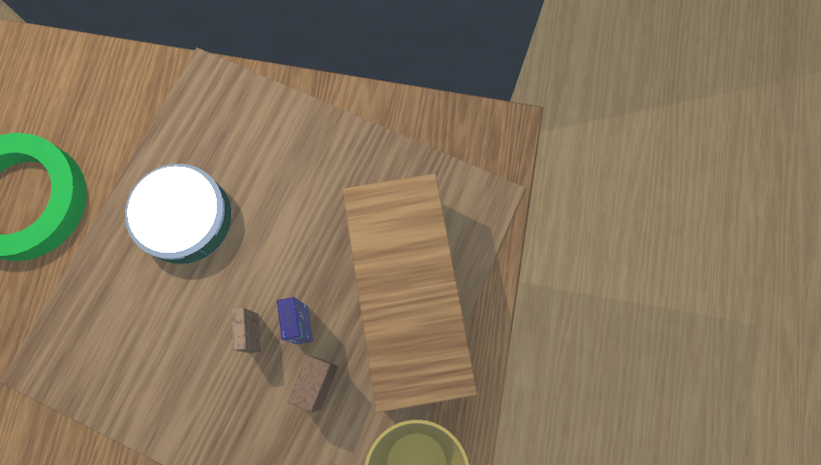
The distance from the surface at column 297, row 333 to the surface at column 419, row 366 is 9.7 centimeters.
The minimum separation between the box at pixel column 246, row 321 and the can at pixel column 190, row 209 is 6.4 centimeters.
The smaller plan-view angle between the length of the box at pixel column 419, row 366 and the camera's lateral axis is 80 degrees.
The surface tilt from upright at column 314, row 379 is 90 degrees.
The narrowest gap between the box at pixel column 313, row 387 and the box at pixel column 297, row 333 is 1.4 centimeters.
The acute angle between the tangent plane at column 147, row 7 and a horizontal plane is 90 degrees.
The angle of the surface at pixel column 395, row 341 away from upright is 90 degrees.
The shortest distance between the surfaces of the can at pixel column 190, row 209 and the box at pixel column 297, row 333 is 8.7 centimeters.
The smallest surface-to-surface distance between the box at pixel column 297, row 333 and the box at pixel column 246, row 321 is 3.0 centimeters.
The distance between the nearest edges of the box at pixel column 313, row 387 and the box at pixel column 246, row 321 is 4.7 centimeters.
